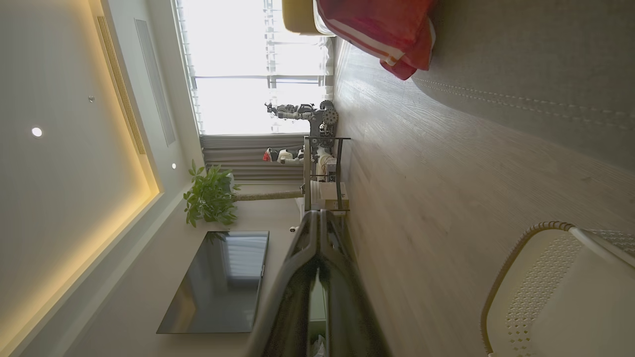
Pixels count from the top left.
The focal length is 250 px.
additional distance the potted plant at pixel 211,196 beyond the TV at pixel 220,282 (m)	1.3
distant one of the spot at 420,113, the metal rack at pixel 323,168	metal rack at pixel 323,168
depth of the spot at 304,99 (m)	4.0
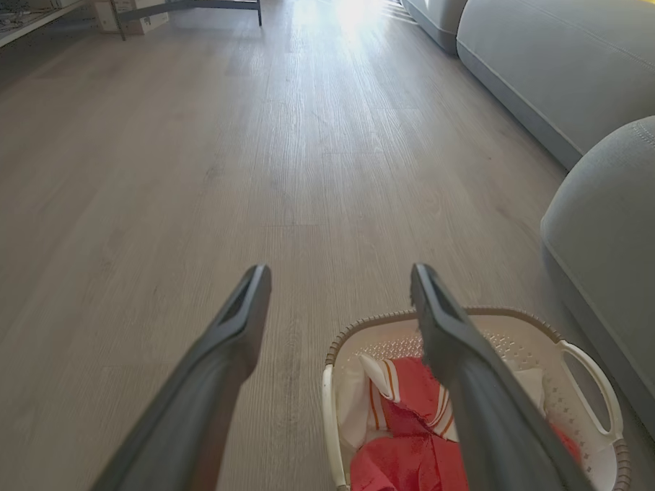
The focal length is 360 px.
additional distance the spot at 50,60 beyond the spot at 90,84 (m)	0.2
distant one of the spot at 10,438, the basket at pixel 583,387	spot at 10,438
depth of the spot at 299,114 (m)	1.2
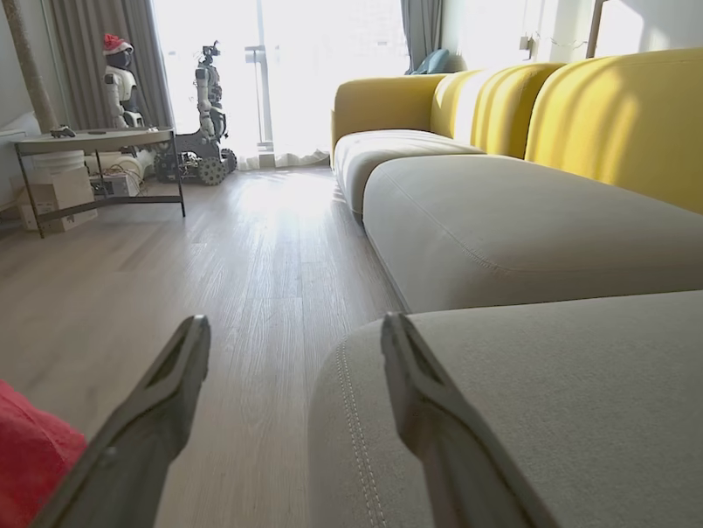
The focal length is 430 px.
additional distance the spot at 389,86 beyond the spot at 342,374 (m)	2.4
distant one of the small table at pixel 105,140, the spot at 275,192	spot at 275,192
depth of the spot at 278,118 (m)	3.9
